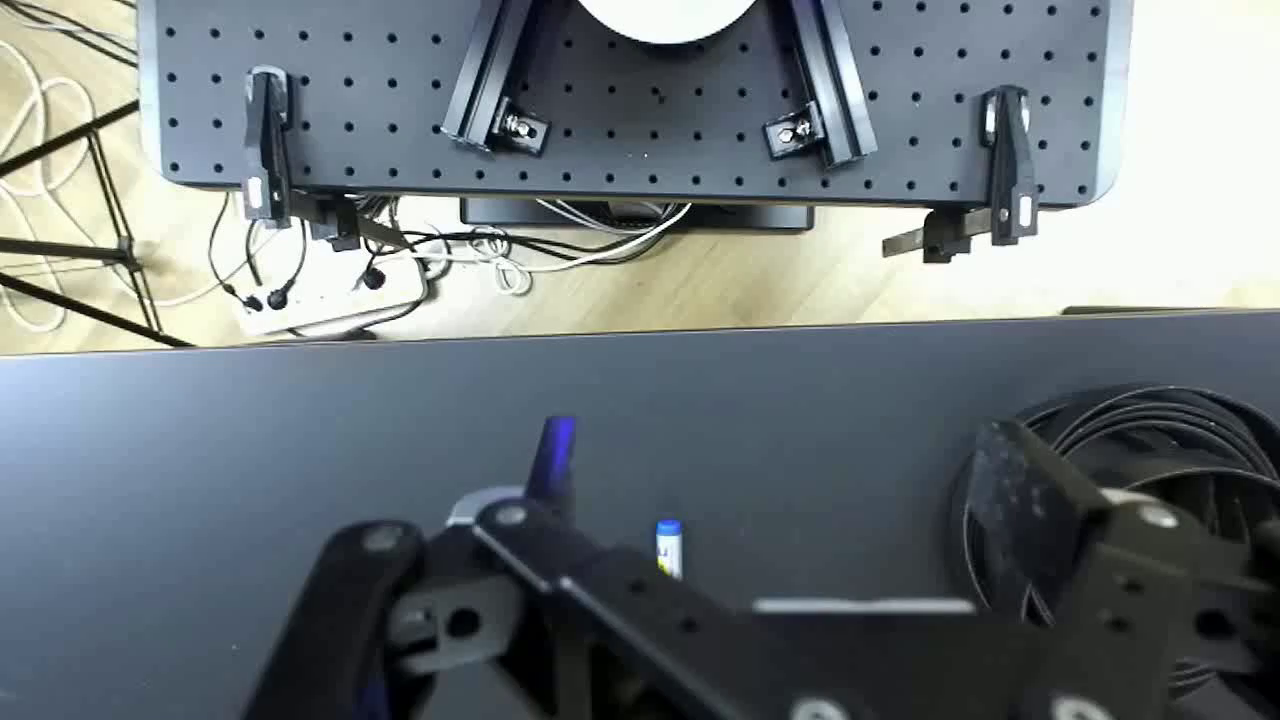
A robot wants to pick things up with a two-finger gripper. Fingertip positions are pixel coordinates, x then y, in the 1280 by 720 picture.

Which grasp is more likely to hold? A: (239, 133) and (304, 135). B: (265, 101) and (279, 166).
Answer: A

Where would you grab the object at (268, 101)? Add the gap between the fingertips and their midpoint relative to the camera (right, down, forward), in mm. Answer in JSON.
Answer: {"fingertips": [[238, 154], [308, 153]], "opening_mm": 48, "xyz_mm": [-255, -144, 505]}

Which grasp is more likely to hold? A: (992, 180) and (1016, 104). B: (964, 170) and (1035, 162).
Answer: B

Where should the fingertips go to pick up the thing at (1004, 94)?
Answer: [[964, 171], [1044, 180]]

